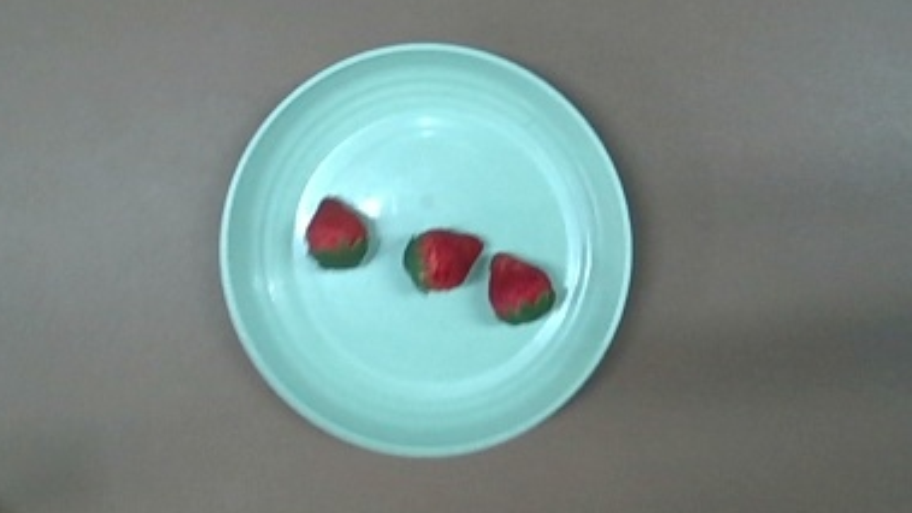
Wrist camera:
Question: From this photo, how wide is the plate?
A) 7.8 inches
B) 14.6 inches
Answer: A

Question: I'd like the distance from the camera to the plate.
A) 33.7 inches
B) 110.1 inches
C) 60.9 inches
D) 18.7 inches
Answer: D

